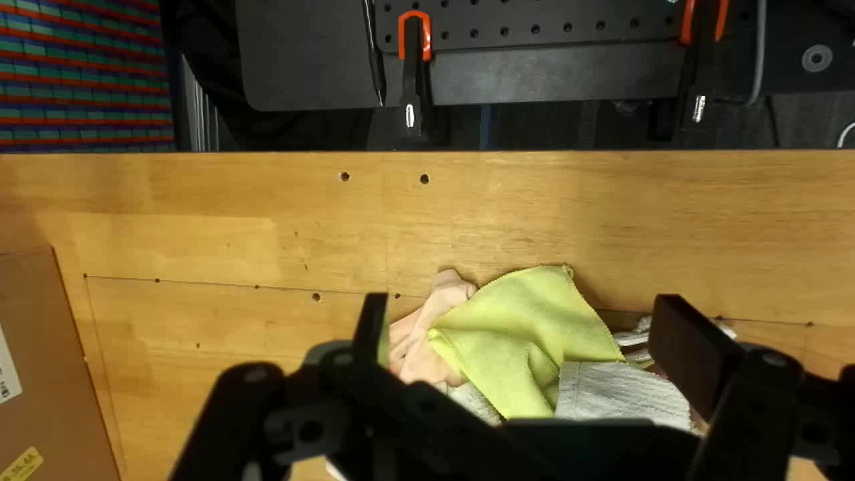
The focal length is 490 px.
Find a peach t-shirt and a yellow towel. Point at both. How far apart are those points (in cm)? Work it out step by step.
Peach t-shirt: at (420, 358), depth ≈ 45.1 cm
Yellow towel: at (528, 327), depth ≈ 41.9 cm
Offset in the image plane ≈ 9.9 cm
Depth offset = 45.1 − 41.9 = 3.2 cm
Straight-line distance = √(offset in the image plane² + depth offset²) = √(9.9² + 3.2²) = 10.4 cm
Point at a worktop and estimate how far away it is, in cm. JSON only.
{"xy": [200, 240], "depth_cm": 53.8}
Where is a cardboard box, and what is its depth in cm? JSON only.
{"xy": [49, 373], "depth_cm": 57.1}
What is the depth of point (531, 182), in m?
0.437
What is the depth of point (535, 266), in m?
0.452
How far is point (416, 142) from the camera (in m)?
0.467
